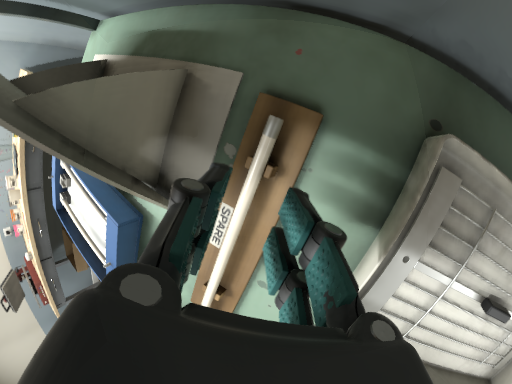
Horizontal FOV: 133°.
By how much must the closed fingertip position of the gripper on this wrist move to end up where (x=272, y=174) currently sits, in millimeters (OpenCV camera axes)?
(20, -36, 83)

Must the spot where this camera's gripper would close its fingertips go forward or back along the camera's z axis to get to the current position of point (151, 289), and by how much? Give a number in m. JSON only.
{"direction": "back", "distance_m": 0.093}

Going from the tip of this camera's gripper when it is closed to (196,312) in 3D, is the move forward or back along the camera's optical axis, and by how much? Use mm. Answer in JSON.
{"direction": "back", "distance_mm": 90}

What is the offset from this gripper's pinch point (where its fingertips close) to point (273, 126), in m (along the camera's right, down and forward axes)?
(0.020, -0.077, 0.062)

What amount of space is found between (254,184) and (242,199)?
0.020 m

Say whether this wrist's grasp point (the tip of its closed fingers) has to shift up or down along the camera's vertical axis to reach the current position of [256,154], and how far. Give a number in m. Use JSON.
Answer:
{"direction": "up", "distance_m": 0.054}

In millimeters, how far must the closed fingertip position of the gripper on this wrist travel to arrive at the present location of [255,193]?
109

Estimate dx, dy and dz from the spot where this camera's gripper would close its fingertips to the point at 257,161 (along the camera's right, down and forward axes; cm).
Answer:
(0.6, -4.7, 7.4)

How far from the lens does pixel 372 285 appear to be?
0.660 feet

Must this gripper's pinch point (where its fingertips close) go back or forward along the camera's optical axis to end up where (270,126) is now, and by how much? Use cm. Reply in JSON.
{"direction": "forward", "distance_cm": 6.3}

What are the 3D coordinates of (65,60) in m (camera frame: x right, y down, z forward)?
(-1.507, -1.040, 1.048)

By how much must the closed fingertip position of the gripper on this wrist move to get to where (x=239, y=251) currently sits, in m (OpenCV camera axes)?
(-0.015, 0.052, 0.130)

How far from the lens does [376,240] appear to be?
0.188 metres

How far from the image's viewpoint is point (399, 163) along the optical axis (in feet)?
0.583

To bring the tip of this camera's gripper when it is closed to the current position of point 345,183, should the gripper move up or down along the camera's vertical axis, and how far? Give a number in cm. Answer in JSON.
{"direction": "up", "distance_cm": 2.7}

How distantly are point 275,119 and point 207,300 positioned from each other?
0.784 ft

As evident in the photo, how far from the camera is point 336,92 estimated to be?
18.9cm

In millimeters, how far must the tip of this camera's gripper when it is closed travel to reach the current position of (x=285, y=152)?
109

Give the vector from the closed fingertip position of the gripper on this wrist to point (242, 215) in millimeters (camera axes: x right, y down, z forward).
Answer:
(-9, 5, 94)
